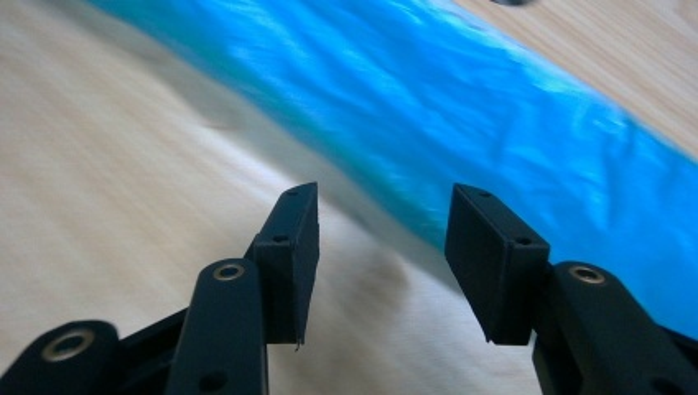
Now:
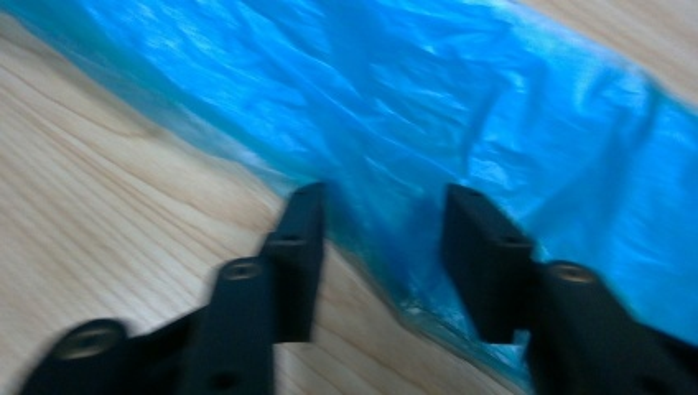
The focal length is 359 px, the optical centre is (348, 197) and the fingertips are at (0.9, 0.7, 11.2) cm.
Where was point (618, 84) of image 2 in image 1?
[603, 115]
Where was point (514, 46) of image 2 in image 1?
[526, 82]
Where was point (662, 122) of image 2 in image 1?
[638, 148]
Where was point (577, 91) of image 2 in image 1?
[574, 119]
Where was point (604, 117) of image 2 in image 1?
[595, 143]
